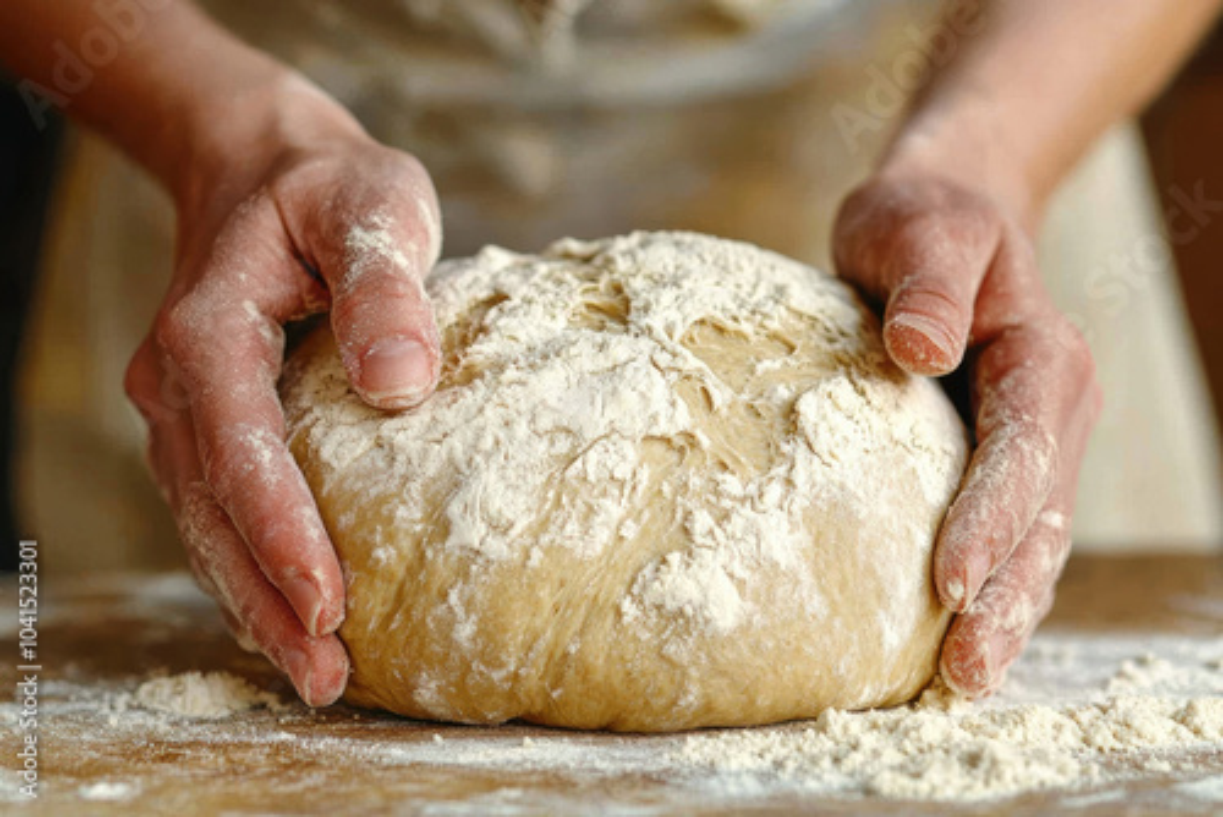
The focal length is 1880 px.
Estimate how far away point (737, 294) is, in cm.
62.6
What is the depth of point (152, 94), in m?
0.710
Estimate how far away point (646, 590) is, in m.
0.560
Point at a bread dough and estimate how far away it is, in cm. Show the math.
Location: (634, 497)
Endpoints: (316, 497), (952, 492)
Apparent size = √((952 - 316)² + (497 - 492)²) = 636 px
Real size ≈ 19.5 cm
Distance from the camera = focal length × real size / apparent size = 1880 × 19.5 / 636 = 57.6 cm
